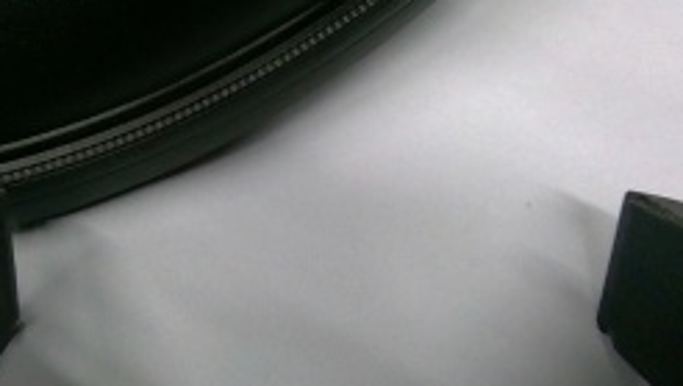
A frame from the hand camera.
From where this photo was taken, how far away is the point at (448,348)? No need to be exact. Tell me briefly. 12 centimetres from the camera.
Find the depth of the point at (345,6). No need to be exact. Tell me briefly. Maybe 11 centimetres.
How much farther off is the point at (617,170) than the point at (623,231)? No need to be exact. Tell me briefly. My estimate is 4 centimetres.
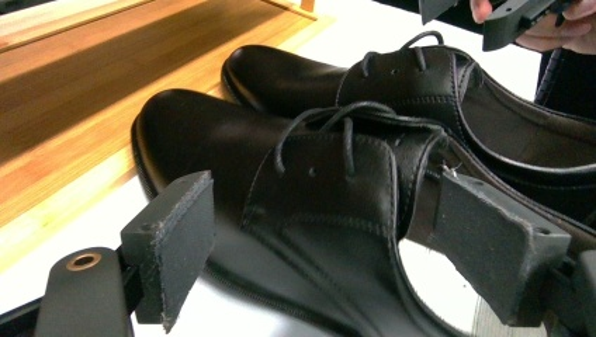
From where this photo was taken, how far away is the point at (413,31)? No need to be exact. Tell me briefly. 43 centimetres from the camera.
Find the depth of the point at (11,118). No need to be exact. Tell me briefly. Maybe 24 centimetres.
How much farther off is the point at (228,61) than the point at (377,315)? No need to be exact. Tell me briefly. My estimate is 15 centimetres.
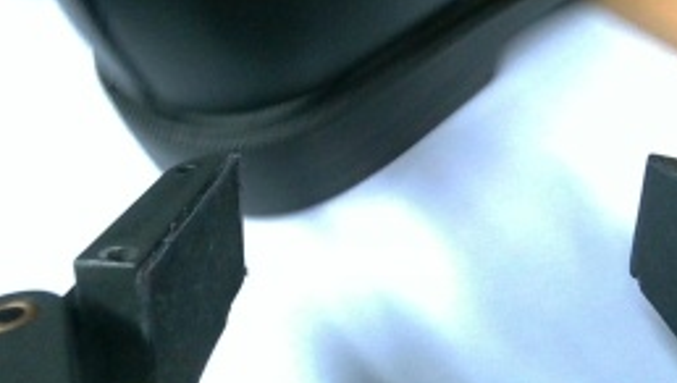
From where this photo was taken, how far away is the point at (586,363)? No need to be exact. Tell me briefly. 13 centimetres from the camera.
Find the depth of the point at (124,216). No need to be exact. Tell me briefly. Maybe 8 centimetres.
